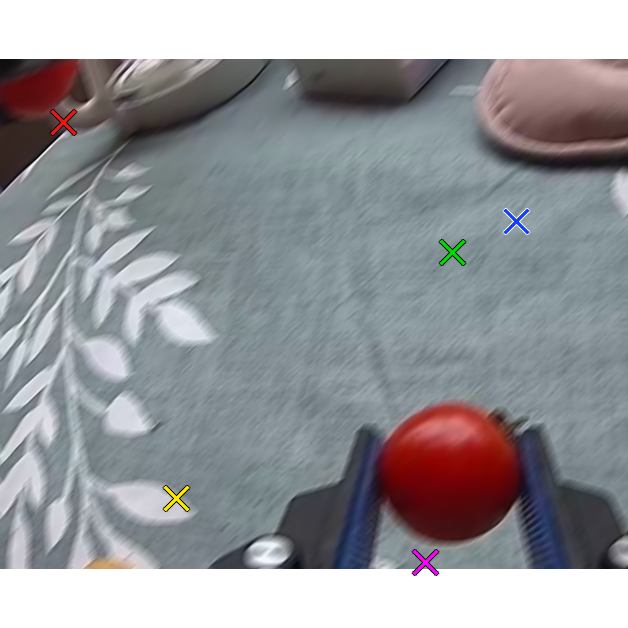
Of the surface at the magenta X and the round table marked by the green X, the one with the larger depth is the round table marked by the green X.
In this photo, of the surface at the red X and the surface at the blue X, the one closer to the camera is the surface at the blue X.
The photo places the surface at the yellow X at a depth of 8 inches.
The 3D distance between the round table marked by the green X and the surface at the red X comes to 13 inches.
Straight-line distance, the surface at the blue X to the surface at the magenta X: 6 inches.
